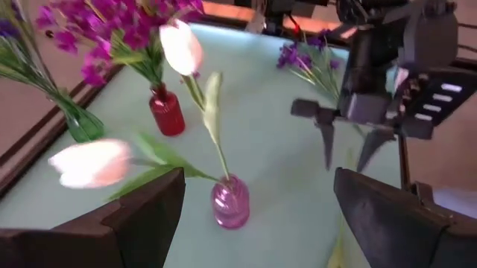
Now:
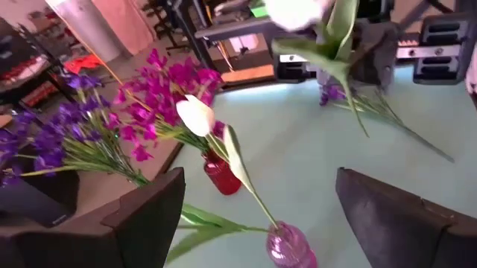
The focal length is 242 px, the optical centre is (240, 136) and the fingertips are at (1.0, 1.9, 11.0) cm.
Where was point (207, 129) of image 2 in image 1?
[191, 69]
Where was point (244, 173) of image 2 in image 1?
[214, 124]
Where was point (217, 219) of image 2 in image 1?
[180, 161]
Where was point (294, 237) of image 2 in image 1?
[240, 190]
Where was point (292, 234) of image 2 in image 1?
[240, 188]
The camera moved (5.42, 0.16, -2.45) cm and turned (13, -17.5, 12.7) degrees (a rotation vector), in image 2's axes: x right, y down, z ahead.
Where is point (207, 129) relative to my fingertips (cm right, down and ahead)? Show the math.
In image 1: (191, 69)
Lens distortion: small
Corrected for the turn = (191, 69) rotated by (-13, 17.5, -12.7) degrees = (259, 130)
Disparity in x = 259 - 207 = 52 px
Pixels from centre = 259 - 240 = 19 px
Depth = (focal length * move right - pixels from centre * move ahead) / disparity = (242 * 5.42 - 19 * (-2.45)) / 52 = (1311.64 - (-46.55)) / 52 = 1358.19 / 52 = 26.1 cm
Right of the camera = (x - centre x) * depth / focal length = (207 - 240) * 26.1 / 242 = -3.6 cm
Down from the camera = (y - centre y) * depth / focal length = (129 - 136) * 26.1 / 242 = -0.8 cm
From the fingertips = (right, down, depth) - fingertips = (-3.6, -0.8, 26.1) - (1.0, 1.9, 11.0) = (-4.6, -2.7, 15.1) cm
Between the fingers? no
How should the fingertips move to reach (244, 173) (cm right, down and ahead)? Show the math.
In image 1: (214, 124)
Lens distortion: small
Corrected for the turn = (214, 124) rotated by (-13, 17.5, -12.7) degrees = (293, 177)
Disparity in x = 293 - 244 = 49 px
Pixels from centre = 293 - 240 = 53 px
Depth = (focal length * move right - pixels from centre * move ahead) / disparity = (242 * 5.42 - 53 * (-2.45)) / 49 = (1311.64 - (-129.85)) / 49 = 1441.49 / 49 = 29.4 cm
Right of the camera = (x - centre x) * depth / focal length = (244 - 240) * 29.4 / 242 = 0.5 cm
Down from the camera = (y - centre y) * depth / focal length = (173 - 136) * 29.4 / 242 = 4.5 cm
From the fingertips = (right, down, depth) - fingertips = (0.5, 4.5, 29.4) - (1.0, 1.9, 11.0) = (-0.5, 2.6, 18.4) cm
Between the fingers? no
